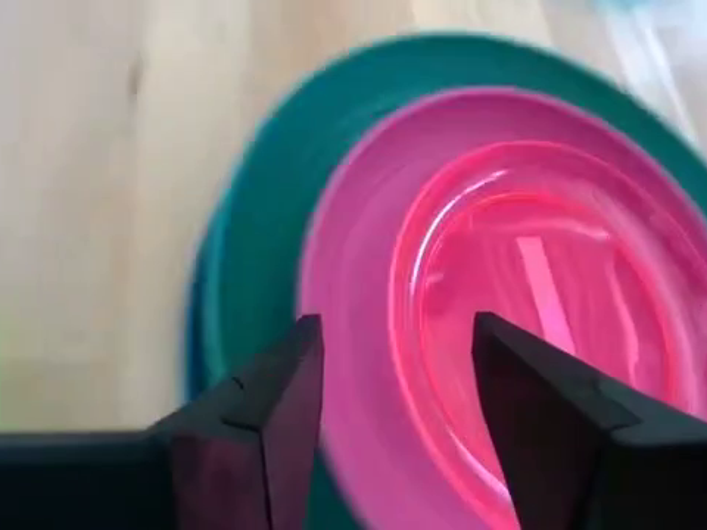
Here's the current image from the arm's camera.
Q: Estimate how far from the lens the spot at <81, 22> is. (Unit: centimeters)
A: 20.9cm
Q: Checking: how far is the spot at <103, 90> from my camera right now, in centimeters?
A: 20.1cm
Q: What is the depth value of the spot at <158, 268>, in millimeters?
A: 181mm
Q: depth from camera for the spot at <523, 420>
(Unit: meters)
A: 0.081m
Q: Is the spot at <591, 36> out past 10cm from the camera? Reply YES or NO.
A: YES
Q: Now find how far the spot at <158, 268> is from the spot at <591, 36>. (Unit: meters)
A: 0.299m
